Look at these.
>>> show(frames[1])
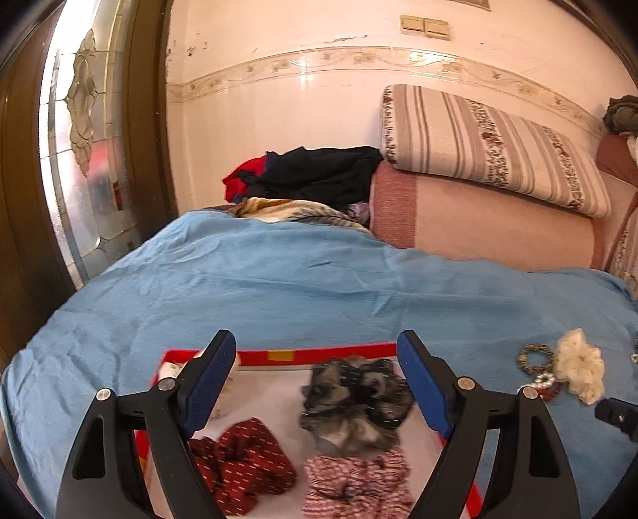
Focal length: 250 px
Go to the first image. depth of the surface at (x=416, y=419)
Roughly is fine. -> Maybe 19 centimeters.
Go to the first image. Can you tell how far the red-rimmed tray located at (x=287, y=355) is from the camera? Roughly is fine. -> Approximately 24 centimeters.
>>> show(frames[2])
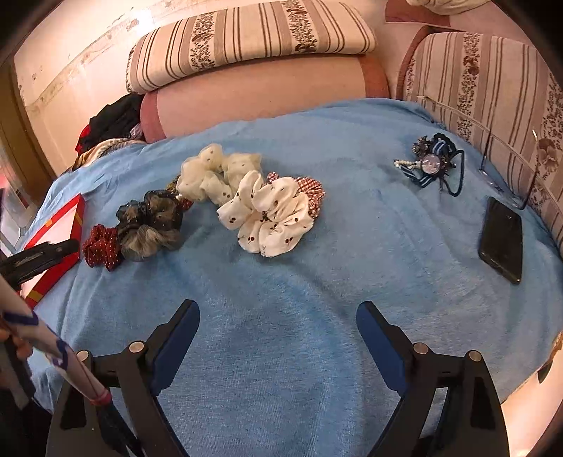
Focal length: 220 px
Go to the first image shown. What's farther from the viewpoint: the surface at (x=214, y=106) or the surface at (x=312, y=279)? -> The surface at (x=214, y=106) sits farther back.
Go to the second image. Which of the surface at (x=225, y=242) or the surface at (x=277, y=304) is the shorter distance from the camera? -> Pretty sure it's the surface at (x=277, y=304).
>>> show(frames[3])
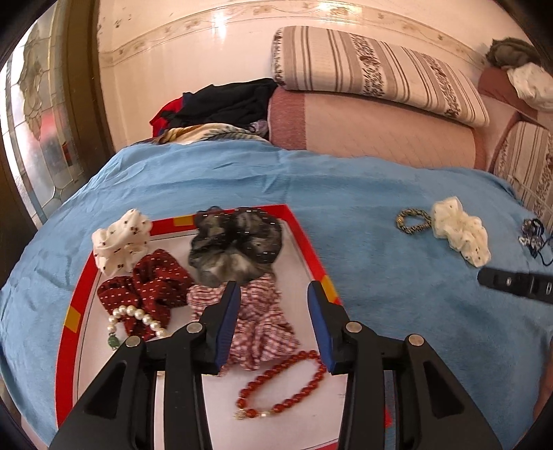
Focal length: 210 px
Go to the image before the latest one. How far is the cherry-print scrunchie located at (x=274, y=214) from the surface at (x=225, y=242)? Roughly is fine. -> roughly 8 centimeters
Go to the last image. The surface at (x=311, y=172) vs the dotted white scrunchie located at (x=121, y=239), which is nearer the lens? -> The dotted white scrunchie located at (x=121, y=239), it seems.
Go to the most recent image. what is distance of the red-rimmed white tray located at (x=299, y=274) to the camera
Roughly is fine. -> The red-rimmed white tray located at (x=299, y=274) sits about 22 centimeters away.
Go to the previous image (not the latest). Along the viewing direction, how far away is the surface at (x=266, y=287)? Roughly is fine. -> The depth is 20 centimeters.
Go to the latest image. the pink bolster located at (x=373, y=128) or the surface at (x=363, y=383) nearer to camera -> It's the surface at (x=363, y=383).
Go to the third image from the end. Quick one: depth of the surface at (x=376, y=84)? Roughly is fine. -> Looks like 63 centimeters.
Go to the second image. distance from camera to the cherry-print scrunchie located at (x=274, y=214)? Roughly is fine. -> It's 19 centimeters away.
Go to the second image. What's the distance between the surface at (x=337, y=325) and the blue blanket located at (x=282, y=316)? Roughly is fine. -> Just about 5 centimeters.
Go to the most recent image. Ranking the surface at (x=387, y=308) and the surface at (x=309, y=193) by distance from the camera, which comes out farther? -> The surface at (x=309, y=193), it's more distant.
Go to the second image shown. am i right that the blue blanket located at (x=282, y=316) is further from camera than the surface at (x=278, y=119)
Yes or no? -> No.
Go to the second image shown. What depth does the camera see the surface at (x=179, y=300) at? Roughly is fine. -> I'd estimate 20 centimeters.
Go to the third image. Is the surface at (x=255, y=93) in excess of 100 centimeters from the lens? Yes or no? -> No.
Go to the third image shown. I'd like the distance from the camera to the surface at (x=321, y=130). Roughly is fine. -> Around 53 centimeters.
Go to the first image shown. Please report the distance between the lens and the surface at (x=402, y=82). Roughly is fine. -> The camera is 60 centimeters from the surface at (x=402, y=82).
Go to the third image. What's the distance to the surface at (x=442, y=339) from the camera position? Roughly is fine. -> About 14 centimeters from the camera.
